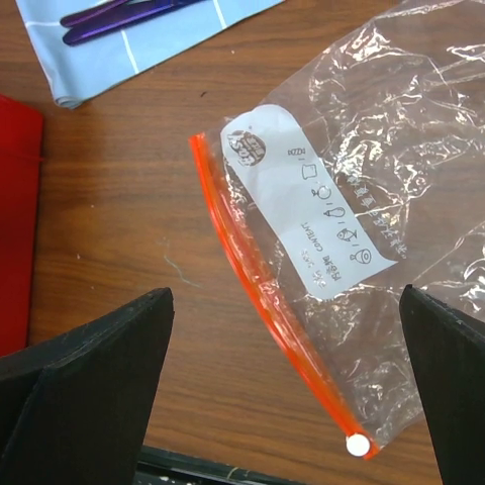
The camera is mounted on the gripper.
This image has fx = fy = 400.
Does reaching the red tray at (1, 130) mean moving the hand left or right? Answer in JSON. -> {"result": "left"}
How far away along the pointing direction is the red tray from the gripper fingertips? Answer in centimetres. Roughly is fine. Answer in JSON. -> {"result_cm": 18}
